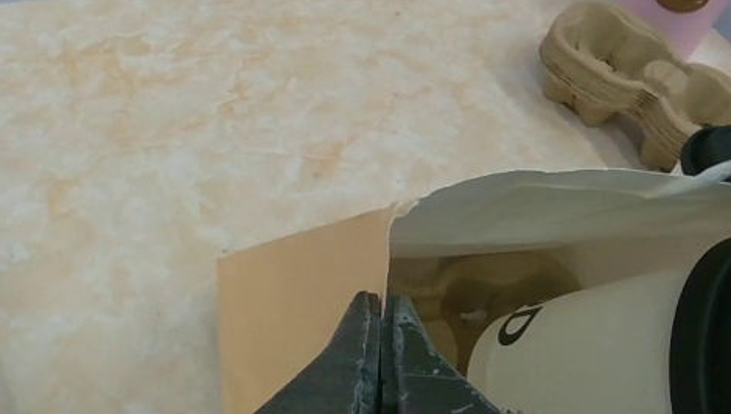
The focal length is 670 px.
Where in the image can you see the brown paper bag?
(300, 305)

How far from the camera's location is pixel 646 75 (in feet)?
1.910

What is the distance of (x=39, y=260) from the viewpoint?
441mm

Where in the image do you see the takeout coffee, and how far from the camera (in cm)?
(584, 355), 19.6 cm

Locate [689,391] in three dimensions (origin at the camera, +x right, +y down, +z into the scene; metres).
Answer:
(0.080, 0.045, 0.161)

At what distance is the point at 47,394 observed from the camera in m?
0.390

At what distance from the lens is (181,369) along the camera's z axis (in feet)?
1.359

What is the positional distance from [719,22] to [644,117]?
14.33 inches

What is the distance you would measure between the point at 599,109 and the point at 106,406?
18.48 inches

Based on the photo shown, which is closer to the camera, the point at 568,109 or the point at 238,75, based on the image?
the point at 238,75

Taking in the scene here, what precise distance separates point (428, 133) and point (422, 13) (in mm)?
172

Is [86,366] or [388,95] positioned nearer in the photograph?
[86,366]

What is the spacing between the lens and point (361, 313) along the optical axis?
13.0cm

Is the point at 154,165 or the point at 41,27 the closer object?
the point at 154,165

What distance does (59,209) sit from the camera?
468mm

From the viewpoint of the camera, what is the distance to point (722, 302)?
0.557 ft

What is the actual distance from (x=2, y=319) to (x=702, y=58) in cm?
72.7

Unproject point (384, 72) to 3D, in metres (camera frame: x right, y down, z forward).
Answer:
(0.018, -0.123, 0.623)

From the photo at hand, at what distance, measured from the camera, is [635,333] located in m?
0.184
